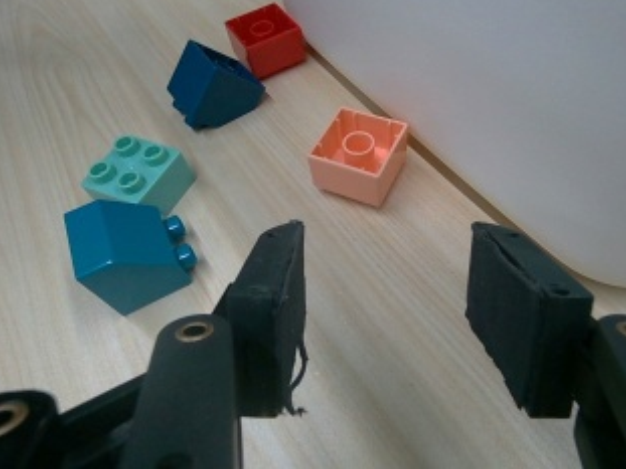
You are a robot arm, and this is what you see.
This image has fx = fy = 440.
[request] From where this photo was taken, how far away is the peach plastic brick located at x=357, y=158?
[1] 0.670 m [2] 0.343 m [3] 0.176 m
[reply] 3
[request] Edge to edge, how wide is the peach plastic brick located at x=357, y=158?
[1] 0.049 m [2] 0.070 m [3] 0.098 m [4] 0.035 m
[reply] 4
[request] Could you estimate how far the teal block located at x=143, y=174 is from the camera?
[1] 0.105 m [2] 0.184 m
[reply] 2
